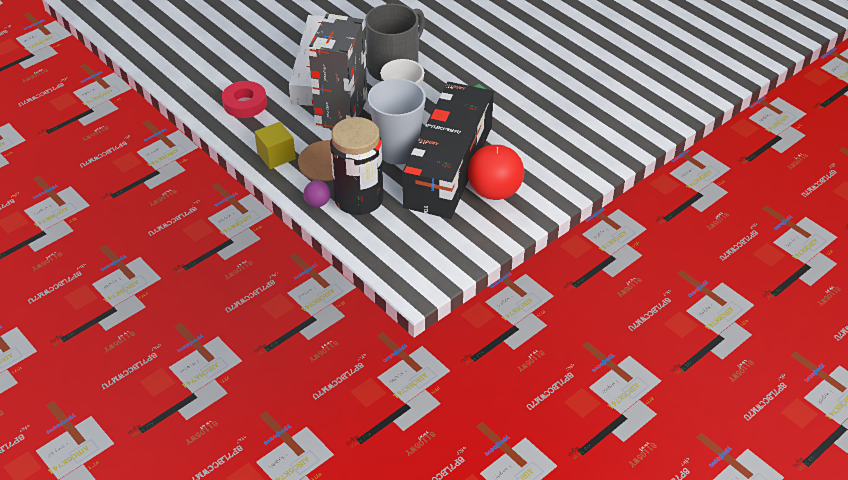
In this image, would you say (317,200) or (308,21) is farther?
(308,21)

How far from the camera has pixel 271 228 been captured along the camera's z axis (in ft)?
9.618

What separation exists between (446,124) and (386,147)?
0.326 ft

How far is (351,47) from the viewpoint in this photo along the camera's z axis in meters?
1.768

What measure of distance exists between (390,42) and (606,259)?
1148mm

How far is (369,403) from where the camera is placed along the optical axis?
256.7cm

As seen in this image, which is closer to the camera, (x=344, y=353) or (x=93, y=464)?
(x=93, y=464)

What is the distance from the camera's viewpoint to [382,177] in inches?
67.70

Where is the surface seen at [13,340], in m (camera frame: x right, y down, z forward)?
(-0.935, 0.229, 2.688)

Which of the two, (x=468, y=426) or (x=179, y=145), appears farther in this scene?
(x=179, y=145)

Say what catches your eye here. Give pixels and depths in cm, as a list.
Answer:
- cube [275,145]: 178.0 cm
- box [447,150]: 172.3 cm

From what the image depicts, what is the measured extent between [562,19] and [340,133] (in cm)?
59.6

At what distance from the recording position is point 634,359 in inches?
104.30

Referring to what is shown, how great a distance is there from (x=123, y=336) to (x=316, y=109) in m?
1.081

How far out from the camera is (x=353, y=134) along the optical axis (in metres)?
1.657

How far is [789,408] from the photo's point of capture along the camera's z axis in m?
2.557

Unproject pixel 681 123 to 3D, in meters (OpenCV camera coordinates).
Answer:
(0.410, -0.186, 1.879)

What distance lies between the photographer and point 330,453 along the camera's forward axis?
2.479m
